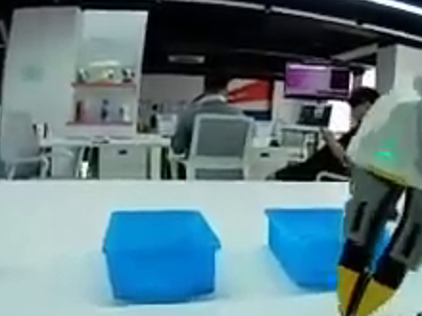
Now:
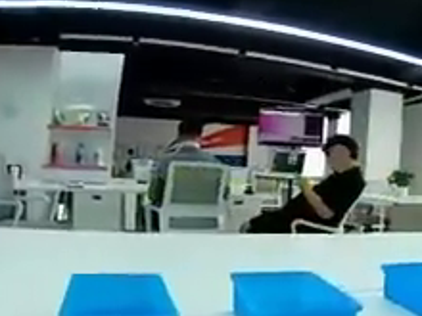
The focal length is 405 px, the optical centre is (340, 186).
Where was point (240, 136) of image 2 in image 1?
[265, 92]
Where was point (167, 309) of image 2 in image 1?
[208, 239]
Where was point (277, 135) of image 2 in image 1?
[303, 88]
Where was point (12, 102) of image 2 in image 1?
[34, 64]
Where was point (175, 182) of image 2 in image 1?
[201, 135]
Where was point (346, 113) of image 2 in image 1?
[371, 69]
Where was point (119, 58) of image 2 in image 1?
[143, 15]
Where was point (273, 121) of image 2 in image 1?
[299, 75]
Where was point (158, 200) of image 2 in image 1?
[184, 152]
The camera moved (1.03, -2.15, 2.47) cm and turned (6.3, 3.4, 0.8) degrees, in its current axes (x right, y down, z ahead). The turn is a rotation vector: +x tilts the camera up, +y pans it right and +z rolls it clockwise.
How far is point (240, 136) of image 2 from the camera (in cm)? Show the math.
In image 1: (265, 92)
Lens distortion: small
Without the rotation = (265, 92) rotated by (-6.3, -3.4, -0.8) degrees = (241, 138)
Disparity in y = 138 - 136 = 2 px, too small to triangulate
Estimated depth ≈ 457.4 cm
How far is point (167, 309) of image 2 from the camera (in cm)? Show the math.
In image 1: (208, 239)
Lens distortion: too large to triangulate
Estimated depth ≈ 39.8 cm
